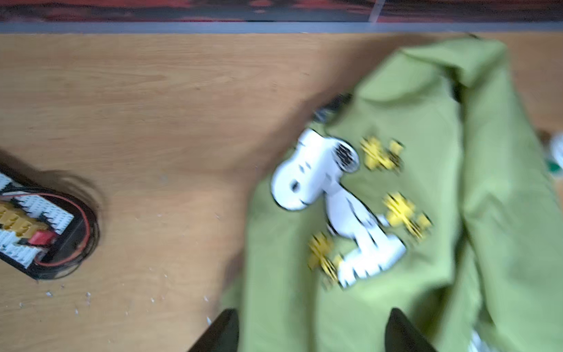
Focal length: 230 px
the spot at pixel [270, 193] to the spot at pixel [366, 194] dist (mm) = 99
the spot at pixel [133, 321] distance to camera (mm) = 256
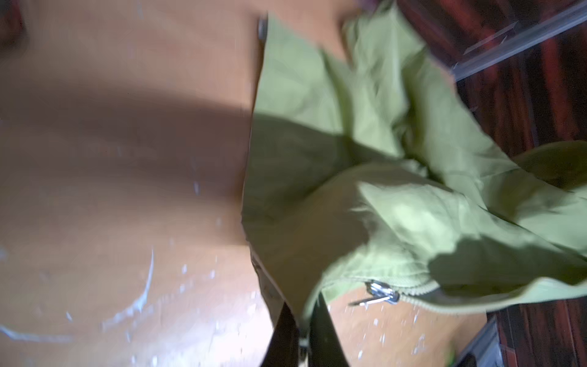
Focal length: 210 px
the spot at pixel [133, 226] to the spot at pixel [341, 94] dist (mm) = 295
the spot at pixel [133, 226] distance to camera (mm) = 170
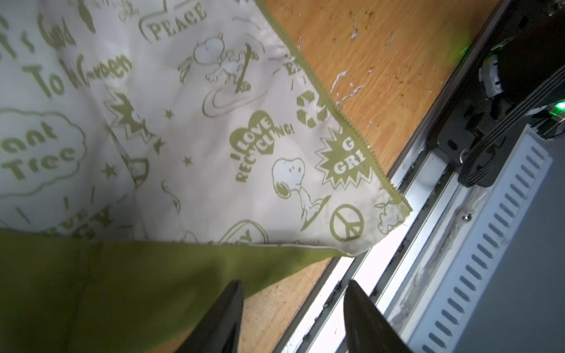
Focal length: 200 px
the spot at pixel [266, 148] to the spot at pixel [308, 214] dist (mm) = 57
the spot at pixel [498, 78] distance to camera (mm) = 175
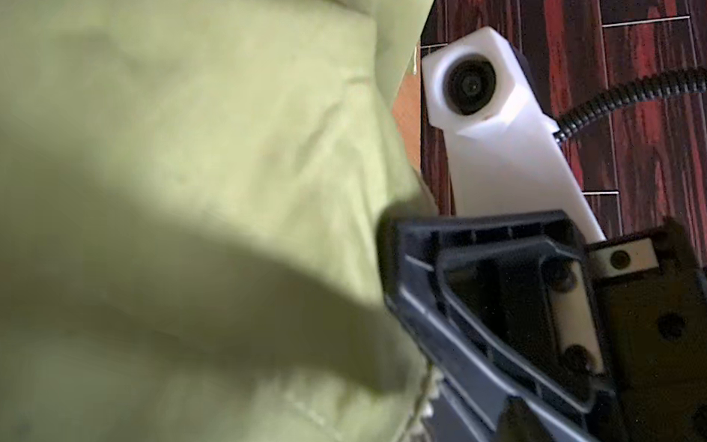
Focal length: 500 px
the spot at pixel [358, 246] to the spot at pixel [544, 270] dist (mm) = 72
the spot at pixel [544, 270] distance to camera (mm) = 143
